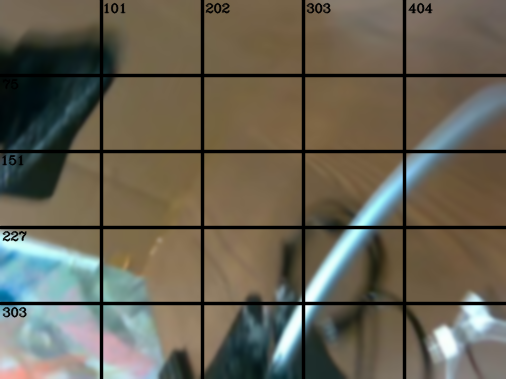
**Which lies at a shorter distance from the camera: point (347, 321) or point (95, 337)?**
Point (347, 321) is closer.

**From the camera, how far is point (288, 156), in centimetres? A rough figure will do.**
Estimated at 62 cm.

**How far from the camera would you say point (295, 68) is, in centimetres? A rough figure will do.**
That's 72 cm.

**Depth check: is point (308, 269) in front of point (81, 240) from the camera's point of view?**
yes

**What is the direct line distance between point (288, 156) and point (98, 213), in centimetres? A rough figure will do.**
Close to 51 cm.

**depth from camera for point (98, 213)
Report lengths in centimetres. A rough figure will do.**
It's 88 cm away.

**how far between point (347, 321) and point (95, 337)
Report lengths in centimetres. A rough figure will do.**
Best guess: 83 cm.

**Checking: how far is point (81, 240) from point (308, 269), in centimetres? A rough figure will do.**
Looks like 63 cm.

